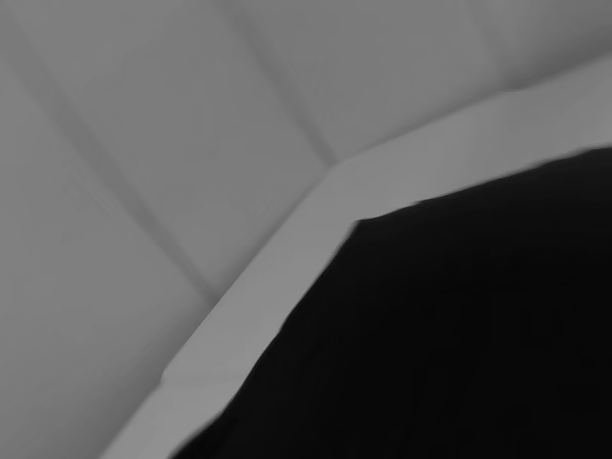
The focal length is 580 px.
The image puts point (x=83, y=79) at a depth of 37.7 in.
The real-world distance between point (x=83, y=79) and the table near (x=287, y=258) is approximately 17.5 in.
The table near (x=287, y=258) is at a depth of 38.5 in.
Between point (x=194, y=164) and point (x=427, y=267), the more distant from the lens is point (x=194, y=164).
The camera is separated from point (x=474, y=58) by 38.8 in.
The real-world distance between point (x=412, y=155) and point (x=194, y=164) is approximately 15.7 in.
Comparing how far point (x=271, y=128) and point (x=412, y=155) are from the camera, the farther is point (x=271, y=128).
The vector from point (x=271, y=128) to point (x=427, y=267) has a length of 25.4 in.
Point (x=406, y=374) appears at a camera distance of 20.2 in.
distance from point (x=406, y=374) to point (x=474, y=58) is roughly 26.0 in
